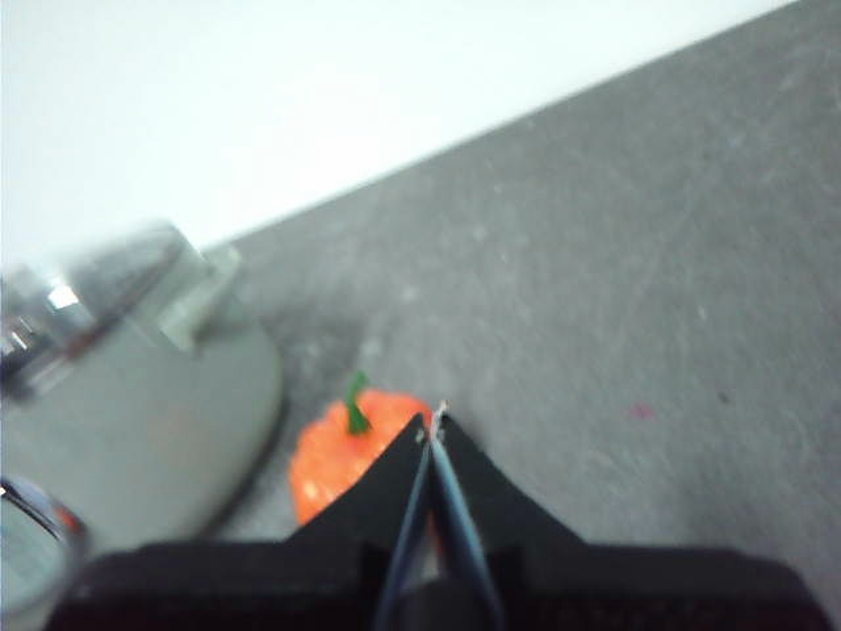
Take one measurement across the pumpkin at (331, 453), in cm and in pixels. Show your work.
True size: about 7.2 cm
Edge pixels: (289, 487), (406, 393)
Size in the image = sqrt((406 - 289)^2 + (487 - 393)^2) = 150 px
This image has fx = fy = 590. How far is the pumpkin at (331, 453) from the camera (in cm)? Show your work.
Depth = focal length * true size / size in the image = 590 * 7.2 / 150 = 28.3 cm
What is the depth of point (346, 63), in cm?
72.2
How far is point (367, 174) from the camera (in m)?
0.804
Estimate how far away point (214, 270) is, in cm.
37.2
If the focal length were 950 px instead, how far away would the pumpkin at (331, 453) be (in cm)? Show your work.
Depth = focal length * true size / size in the image = 950 * 7.2 / 150 = 45.6 cm
